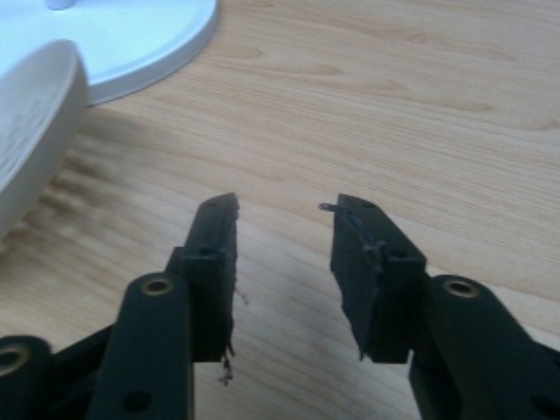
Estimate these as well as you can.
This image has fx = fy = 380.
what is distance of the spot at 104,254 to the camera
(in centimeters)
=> 14.5 centimeters
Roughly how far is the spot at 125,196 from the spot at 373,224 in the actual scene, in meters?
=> 0.118 meters
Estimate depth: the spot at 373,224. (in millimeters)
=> 86 millimeters
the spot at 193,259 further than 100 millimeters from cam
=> no
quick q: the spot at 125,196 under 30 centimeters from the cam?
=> yes
